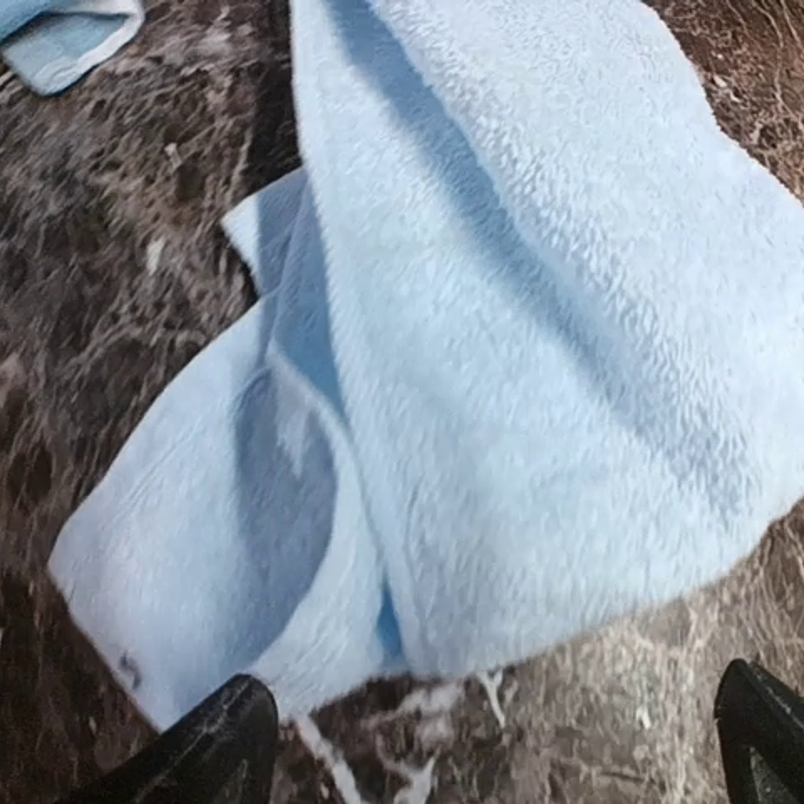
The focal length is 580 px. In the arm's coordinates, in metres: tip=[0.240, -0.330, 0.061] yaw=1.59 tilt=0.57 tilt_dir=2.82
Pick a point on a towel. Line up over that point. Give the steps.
Towel: at (550, 352)
Where the gripper would land: (482, 677)
Offset right in the image ≈ 0.014 m
Offset up in the image ≈ 0.066 m
Image right, in the arm's axes = (cos(yaw), sin(yaw)) = (cos(1.59), sin(1.59)) = (-0.019, 1.000)
Image up, in the arm's axes = (-sin(yaw), cos(yaw)) = (-1.000, -0.019)
Move = offset right × image right + offset up × image up = 0.014 × (-0.019, 1.000) + 0.066 × (-1.000, -0.019) = (-0.066, 0.013) m
New position = tip + move = (0.240, -0.330) + (-0.066, 0.013) = (0.174, -0.317) m
Distance to move = √((-0.066)² + 0.013²) = 0.067 m
Already lined up (within 0.02 m)? 0.067 ≥ 0.02, so no
